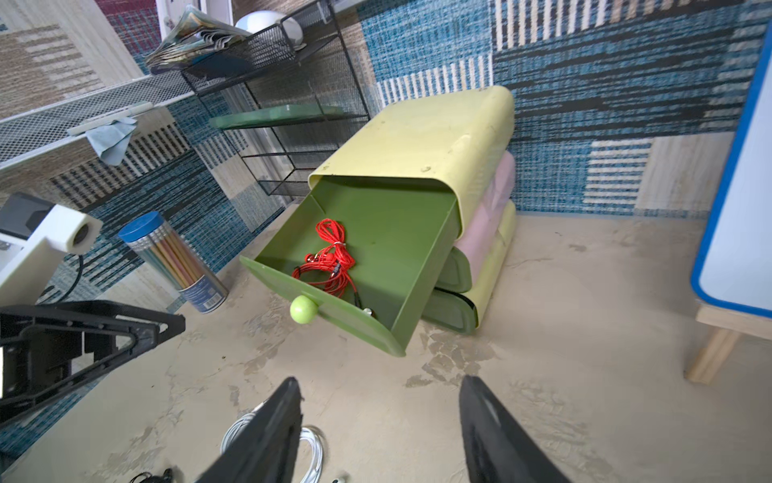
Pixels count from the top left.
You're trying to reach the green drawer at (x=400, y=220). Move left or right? right
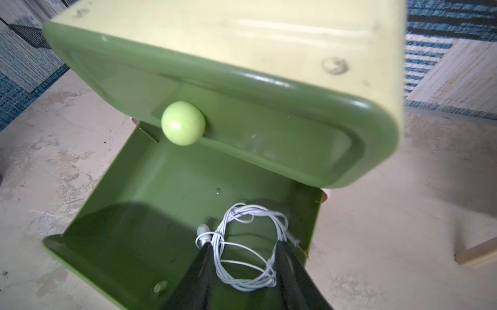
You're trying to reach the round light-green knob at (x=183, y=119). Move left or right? left
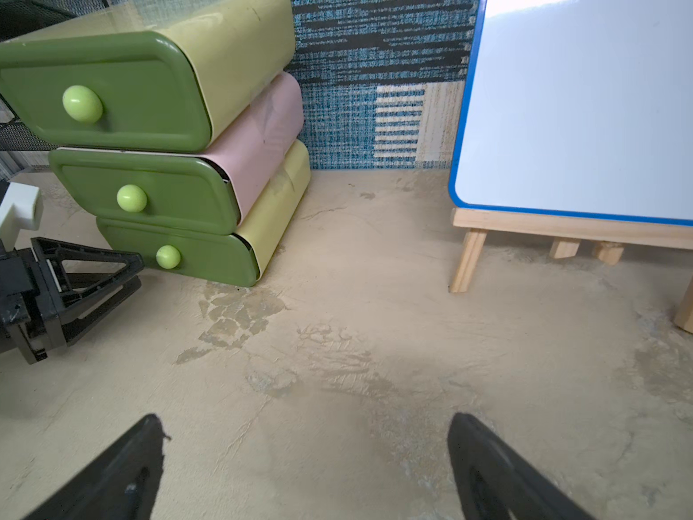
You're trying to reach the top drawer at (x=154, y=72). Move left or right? left
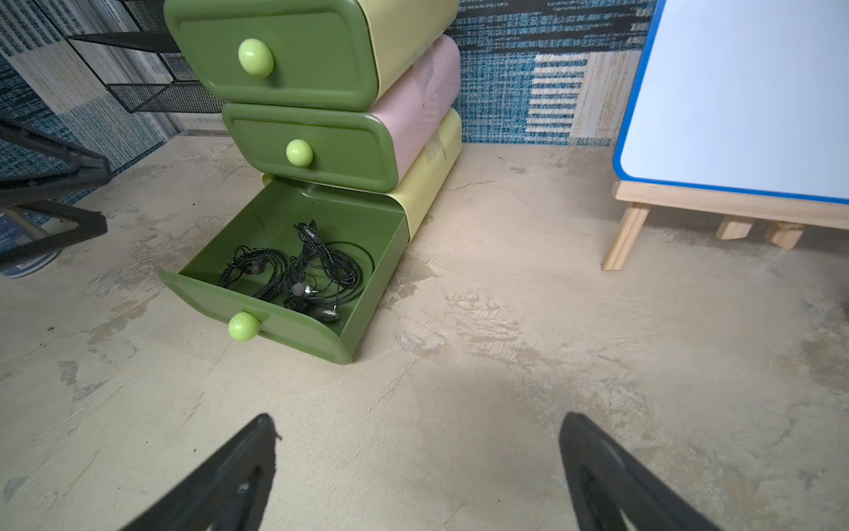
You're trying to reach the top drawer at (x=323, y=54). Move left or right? left
